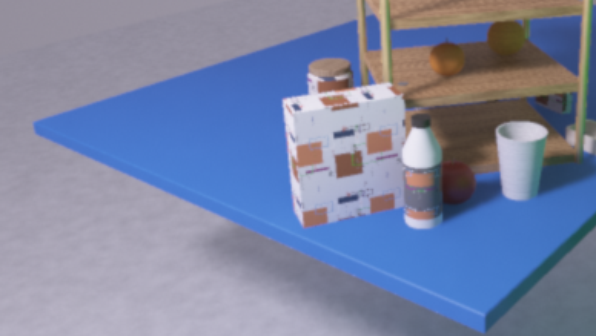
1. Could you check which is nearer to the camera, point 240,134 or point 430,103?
point 430,103
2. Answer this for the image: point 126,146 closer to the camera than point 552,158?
no
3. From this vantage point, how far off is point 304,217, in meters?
1.16 m
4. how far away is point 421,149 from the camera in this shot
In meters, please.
1.08 m
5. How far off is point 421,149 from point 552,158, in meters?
0.33 m
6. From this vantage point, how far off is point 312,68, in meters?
1.45 m
